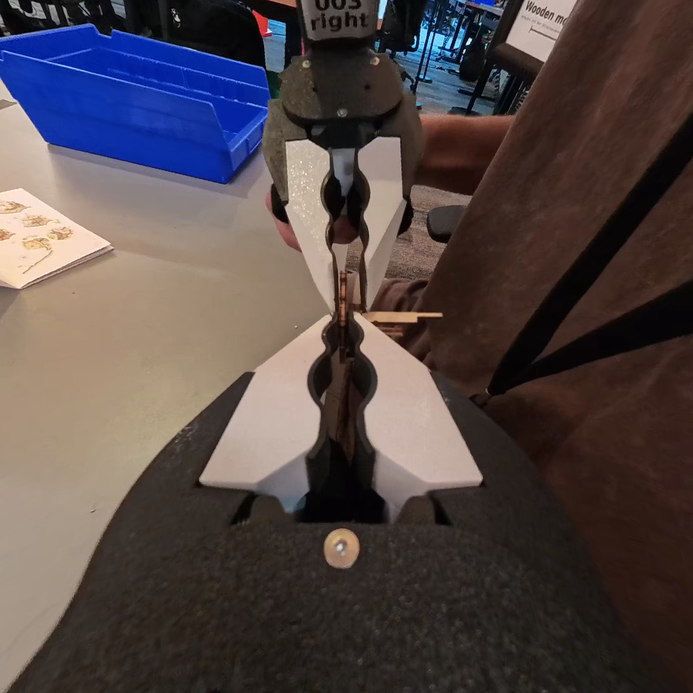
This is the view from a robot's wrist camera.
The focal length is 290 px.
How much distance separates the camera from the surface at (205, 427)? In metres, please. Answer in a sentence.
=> The surface at (205, 427) lies at roughly 0.077 metres from the camera.
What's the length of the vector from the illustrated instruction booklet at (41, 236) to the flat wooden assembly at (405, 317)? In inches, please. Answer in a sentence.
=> The flat wooden assembly at (405, 317) lies at a distance from the illustrated instruction booklet at (41, 236) of about 16.0 inches.
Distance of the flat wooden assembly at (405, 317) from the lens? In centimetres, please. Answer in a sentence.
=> The estimated depth of the flat wooden assembly at (405, 317) from the camera is 15.5 centimetres.
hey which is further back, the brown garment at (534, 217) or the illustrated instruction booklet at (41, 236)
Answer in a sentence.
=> Comparing the illustrated instruction booklet at (41, 236) and the brown garment at (534, 217), the more distant object is the illustrated instruction booklet.
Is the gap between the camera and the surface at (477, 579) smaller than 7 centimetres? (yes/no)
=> Yes.
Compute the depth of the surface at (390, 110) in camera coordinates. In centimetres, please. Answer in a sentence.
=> From the viewpoint of this photo, the surface at (390, 110) is 16.7 centimetres away.
